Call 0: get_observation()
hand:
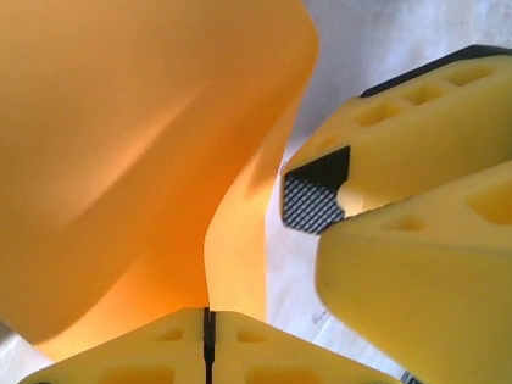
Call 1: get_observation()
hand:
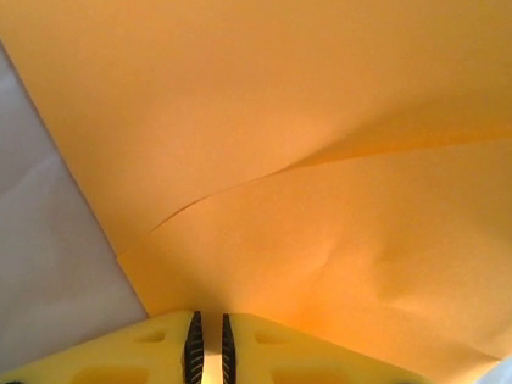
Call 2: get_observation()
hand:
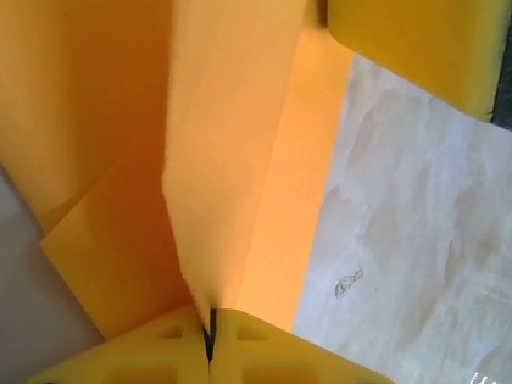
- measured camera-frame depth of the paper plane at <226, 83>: 9.1 cm.
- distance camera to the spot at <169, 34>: 7.9 cm.
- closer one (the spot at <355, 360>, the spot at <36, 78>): The spot at <36, 78>.
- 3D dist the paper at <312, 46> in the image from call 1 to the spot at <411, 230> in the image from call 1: 5.5 cm.
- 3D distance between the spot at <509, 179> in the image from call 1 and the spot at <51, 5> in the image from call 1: 12.3 cm.
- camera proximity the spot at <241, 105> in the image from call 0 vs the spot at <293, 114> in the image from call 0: The spot at <241, 105> in the image from call 0.
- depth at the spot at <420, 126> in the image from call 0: 10.8 cm.
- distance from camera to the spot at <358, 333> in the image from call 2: 15.2 cm.
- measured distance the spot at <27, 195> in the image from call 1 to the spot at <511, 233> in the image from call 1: 13.3 cm.
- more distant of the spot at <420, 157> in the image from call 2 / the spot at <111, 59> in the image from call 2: The spot at <420, 157> in the image from call 2.
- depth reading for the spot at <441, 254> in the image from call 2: 19.0 cm.
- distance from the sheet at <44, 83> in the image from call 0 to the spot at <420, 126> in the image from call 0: 7.9 cm.
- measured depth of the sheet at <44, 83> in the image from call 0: 8.2 cm.
